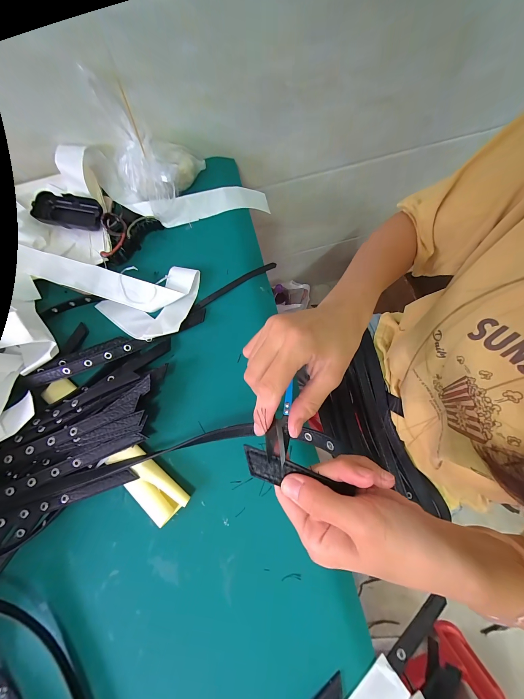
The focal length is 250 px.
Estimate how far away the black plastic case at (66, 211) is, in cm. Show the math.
Endpoints: (32, 204), (102, 218)
Real size ≈ 12.2 cm
Size in the image = sqrt((102 - 32)^2 + (218 - 204)^2) = 71 px
Distance from the camera = focal length * real size / size in the image = 250 * 12.2 / 71 = 43.0 cm
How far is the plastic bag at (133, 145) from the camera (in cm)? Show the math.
Endpoints: (78, 67), (198, 176)
Real size ≈ 25.6 cm
Size in the image = sqrt((198 - 78)^2 + (176 - 67)^2) = 162 px
Distance from the camera = focal length * real size / size in the image = 250 * 25.6 / 162 = 39.5 cm
